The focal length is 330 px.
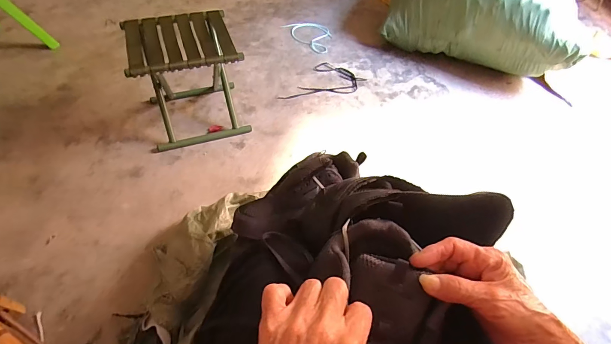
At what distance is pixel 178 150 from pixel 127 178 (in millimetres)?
171

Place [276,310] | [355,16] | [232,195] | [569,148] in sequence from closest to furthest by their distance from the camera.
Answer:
1. [276,310]
2. [232,195]
3. [569,148]
4. [355,16]

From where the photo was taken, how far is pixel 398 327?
0.300m

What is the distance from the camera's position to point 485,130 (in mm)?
1310

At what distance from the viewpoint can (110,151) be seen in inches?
42.03

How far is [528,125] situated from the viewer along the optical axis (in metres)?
1.308

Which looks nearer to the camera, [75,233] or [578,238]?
[75,233]

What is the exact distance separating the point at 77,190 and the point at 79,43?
2.789 feet

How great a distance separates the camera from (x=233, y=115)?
3.668 ft

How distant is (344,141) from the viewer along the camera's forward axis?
1.165 metres

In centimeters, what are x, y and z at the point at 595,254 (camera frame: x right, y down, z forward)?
(92.8, 26.5, 105.8)

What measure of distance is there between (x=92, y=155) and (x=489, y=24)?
147.9cm

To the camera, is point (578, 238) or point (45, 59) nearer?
point (578, 238)

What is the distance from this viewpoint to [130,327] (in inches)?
27.90

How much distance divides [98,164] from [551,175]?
1.562m

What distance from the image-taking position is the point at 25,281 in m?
0.802

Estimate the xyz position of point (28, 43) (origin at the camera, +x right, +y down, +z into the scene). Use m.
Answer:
(-1.173, -0.544, 1.407)

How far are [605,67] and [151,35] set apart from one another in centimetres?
190.2

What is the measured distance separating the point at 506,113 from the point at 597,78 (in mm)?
567

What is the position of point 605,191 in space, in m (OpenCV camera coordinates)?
(1.055, 0.069, 1.164)

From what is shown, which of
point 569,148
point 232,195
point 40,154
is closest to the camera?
point 232,195

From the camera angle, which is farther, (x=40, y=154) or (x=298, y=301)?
(x=40, y=154)

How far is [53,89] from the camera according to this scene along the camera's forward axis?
1209mm
